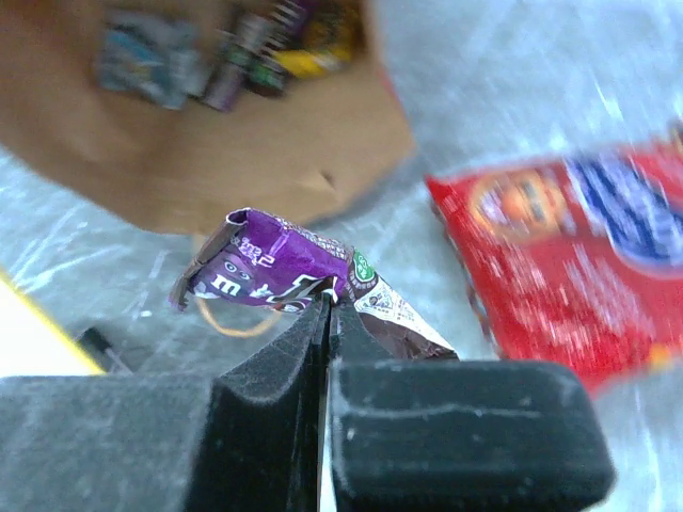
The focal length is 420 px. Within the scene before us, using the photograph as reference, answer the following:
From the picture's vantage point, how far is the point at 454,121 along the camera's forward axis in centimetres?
42.4

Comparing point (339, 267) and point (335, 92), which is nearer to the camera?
point (339, 267)

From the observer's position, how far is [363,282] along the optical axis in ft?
0.515

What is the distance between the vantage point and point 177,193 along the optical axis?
0.425 metres

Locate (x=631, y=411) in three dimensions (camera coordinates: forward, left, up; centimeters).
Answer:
(31.5, -21.4, -12.0)

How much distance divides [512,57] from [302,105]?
230mm

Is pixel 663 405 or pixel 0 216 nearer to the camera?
pixel 663 405

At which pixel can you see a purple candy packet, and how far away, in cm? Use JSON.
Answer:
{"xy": [272, 272], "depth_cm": 14.2}

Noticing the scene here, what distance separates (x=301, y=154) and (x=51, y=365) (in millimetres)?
281

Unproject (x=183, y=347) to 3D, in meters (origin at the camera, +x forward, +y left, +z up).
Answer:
(0.374, 0.149, -0.084)

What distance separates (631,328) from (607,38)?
1.126ft

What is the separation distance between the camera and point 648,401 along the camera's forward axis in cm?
31.6

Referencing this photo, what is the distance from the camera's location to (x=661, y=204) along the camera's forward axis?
0.295 m

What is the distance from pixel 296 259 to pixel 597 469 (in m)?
0.118

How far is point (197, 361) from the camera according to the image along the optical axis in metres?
0.368

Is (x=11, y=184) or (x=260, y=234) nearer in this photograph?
(x=260, y=234)

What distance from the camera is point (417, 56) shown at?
0.459 metres

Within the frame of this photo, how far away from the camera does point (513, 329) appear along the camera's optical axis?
0.290 meters

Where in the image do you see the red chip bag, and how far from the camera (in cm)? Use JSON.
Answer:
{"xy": [582, 256], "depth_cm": 28.6}
